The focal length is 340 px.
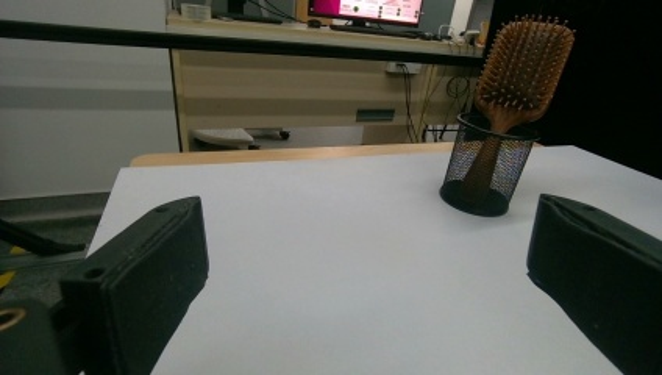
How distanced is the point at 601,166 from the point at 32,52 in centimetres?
156.3

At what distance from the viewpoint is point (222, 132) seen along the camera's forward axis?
6.501 feet

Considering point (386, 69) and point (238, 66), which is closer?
point (238, 66)

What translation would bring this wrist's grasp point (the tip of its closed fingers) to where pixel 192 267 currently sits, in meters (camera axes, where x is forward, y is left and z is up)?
(-0.030, 0.044, -0.012)

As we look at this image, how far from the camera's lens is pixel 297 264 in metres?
0.286

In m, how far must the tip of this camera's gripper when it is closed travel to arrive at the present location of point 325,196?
0.284

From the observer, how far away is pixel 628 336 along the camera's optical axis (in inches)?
2.59

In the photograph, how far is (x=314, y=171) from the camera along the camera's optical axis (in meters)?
0.456

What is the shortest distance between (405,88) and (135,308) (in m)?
1.722

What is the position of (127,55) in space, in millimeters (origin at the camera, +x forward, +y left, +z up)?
(1178, 716, 463)

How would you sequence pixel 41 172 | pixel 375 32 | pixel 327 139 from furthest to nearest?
pixel 327 139
pixel 375 32
pixel 41 172

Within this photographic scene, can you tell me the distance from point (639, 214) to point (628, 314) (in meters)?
0.500

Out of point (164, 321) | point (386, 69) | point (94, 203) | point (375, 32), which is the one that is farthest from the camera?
point (375, 32)

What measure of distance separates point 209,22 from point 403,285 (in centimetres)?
127.5

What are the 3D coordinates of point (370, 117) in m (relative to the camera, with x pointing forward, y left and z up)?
(1.688, -0.194, 0.346)

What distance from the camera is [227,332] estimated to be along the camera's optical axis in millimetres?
220

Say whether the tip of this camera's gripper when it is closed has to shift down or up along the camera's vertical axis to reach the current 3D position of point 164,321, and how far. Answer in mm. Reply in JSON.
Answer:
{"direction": "down", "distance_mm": 21}

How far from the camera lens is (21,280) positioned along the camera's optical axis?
41.26 inches

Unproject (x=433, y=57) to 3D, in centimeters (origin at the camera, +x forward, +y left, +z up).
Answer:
(131.4, -39.5, 50.8)

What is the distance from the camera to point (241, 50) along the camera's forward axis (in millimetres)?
1039

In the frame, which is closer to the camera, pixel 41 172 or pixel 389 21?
pixel 41 172

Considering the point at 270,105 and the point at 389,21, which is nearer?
the point at 270,105

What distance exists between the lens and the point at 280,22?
154.5cm

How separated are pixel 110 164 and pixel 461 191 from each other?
1.363 meters

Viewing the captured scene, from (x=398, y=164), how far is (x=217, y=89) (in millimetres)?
1091

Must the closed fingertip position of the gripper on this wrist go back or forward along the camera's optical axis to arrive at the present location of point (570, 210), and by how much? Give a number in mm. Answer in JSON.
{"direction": "back", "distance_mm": 33}

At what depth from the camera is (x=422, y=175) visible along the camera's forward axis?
0.477 metres
